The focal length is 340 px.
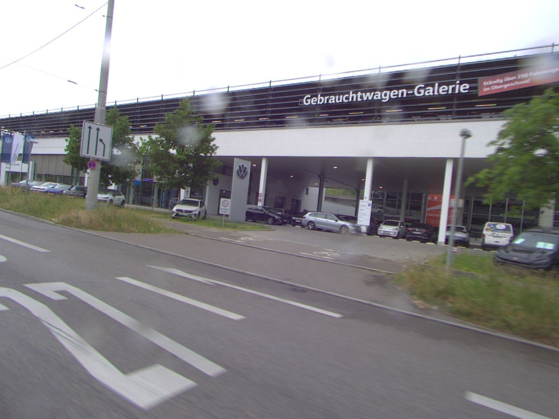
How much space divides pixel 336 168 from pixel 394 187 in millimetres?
15824

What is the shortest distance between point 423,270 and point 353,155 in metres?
19.7

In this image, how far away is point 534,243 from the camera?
44.9ft

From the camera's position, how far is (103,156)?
1671cm

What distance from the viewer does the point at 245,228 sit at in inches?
828

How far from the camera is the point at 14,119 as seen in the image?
63892 millimetres

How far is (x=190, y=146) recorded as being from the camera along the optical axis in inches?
1024

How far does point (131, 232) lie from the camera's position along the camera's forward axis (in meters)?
14.8

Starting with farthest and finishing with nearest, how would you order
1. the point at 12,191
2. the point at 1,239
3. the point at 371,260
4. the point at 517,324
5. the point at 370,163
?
the point at 370,163
the point at 12,191
the point at 371,260
the point at 1,239
the point at 517,324

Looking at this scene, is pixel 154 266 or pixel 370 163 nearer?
pixel 154 266

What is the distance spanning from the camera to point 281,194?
2157 inches

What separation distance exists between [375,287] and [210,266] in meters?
4.55

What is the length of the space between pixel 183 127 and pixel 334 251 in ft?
58.5

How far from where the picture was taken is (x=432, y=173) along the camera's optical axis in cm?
3230

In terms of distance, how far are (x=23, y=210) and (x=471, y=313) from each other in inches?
787

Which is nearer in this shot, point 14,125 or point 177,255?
point 177,255

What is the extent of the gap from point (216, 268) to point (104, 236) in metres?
6.05

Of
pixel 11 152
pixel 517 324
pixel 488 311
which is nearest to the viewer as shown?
pixel 517 324

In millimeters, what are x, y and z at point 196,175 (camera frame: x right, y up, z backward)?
(-6504, 2544, -27131)

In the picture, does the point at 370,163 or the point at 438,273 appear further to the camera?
the point at 370,163

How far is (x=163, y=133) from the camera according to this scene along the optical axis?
2587cm

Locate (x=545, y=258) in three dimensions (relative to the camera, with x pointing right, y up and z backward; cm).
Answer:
(907, -163, -1163)

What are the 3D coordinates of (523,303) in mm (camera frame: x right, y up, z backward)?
(4772, -1782, -6643)
